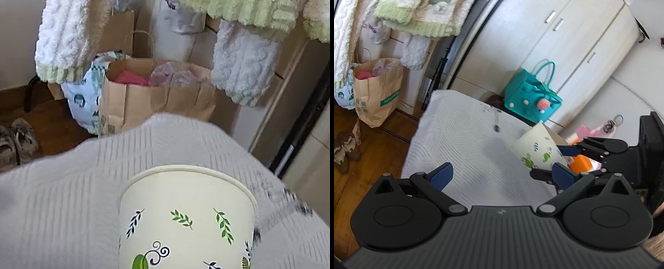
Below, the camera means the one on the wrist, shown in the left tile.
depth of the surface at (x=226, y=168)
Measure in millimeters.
It's about 338 millimeters away.

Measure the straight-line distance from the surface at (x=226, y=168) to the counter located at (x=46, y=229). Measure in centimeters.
Somewhere around 18.2 centimeters.

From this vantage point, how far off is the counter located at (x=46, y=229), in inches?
The counter located at (x=46, y=229) sits about 9.4 inches away.

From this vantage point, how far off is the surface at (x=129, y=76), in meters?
I'd estimate 1.010 meters.

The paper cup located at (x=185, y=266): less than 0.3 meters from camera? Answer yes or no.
Yes

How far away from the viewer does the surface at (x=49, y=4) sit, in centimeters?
Close to 73.1 centimeters.

